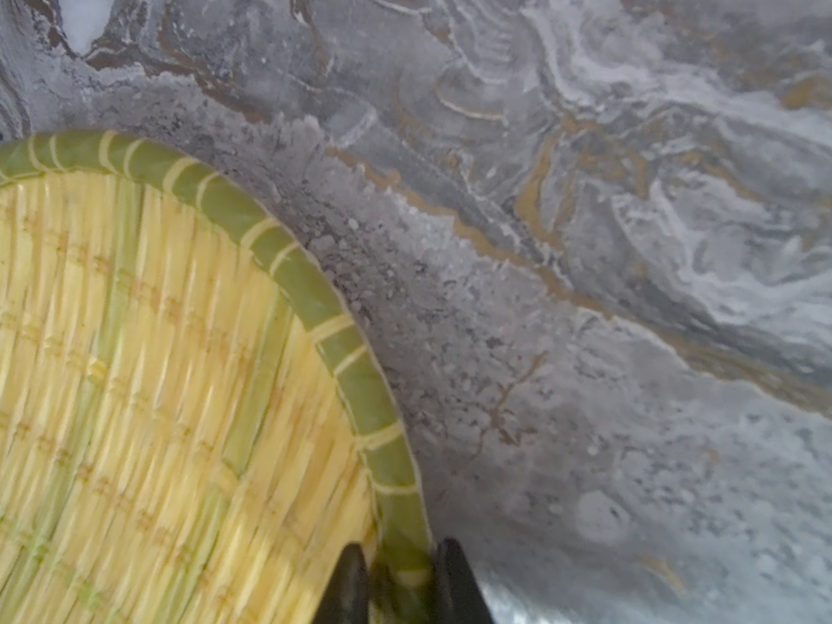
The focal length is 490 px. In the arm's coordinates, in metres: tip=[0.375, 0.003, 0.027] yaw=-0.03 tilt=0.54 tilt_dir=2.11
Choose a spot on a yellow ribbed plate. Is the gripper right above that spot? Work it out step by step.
Yellow ribbed plate: at (123, 442)
Going straight down, the gripper lands at: (398, 574)
Offset right in the picture ~ -0.077 m
Offset up in the picture ~ 0.015 m
Picture right, in the arm's axes = (cos(yaw), sin(yaw)) = (cos(-0.03), sin(-0.03)) = (1.000, -0.030)
Picture up, in the arm's axes = (-sin(yaw), cos(yaw)) = (0.030, 1.000)
Move = offset right * picture right + offset up * picture up = -0.077 * (1.000, -0.030) + 0.015 * (0.030, 1.000) = (-0.077, 0.017) m
New position = tip + move = (0.375, 0.003) + (-0.077, 0.017) = (0.298, 0.020) m
Length of the move = sqrt((-0.077)**2 + 0.017**2) = 0.079 m
Lined up (within 0.02 m)? 0.079 >= 0.02, so no
